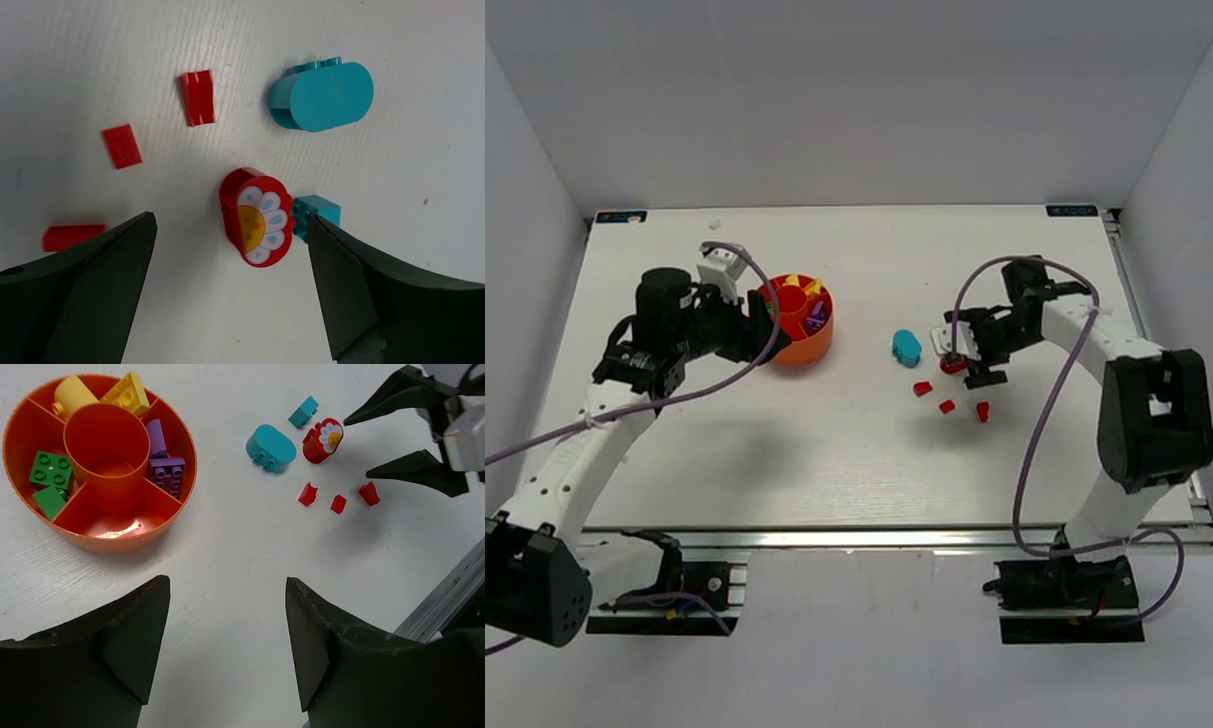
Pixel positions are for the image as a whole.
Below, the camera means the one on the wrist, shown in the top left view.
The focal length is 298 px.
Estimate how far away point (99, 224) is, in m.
0.187
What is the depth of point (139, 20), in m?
0.168
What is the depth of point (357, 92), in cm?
19.2
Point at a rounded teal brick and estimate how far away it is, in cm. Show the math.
Position in the image: (322, 95)
Opposite edges: (269, 109), (372, 81)
Size in the image = √((372 − 269)² + (109 − 81)²) = 107 px
True size ≈ 7.0 cm
Distance from the camera = focal length × true size / size in the image = 298 × 7.0 / 107 = 19.5 cm
